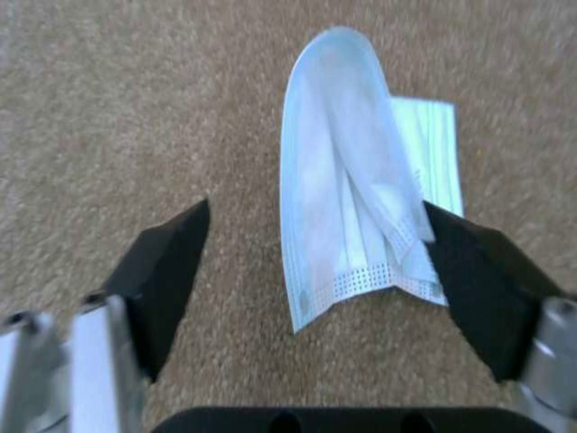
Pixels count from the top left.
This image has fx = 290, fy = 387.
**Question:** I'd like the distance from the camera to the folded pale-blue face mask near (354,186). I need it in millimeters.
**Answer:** 151 mm

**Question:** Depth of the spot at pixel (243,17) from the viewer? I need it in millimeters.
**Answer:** 193 mm

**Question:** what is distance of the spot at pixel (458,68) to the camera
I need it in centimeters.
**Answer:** 17.1 cm

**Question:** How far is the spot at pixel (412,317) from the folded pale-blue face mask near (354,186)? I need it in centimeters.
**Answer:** 5.5 cm

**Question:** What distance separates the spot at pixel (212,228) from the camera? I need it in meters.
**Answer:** 0.151 m

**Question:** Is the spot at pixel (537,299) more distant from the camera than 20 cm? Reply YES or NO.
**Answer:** NO

